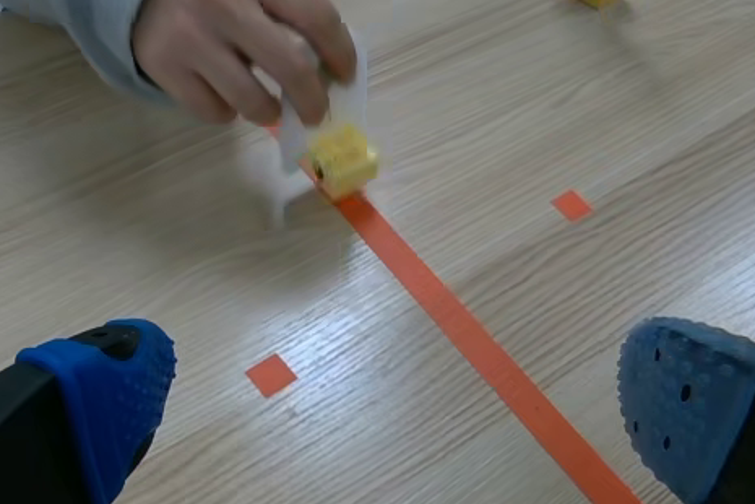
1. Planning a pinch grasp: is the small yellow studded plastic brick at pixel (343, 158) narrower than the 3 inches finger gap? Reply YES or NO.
YES.
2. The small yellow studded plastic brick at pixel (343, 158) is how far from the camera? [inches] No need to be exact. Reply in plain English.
The camera sees the small yellow studded plastic brick at pixel (343, 158) at a depth of 15 inches.
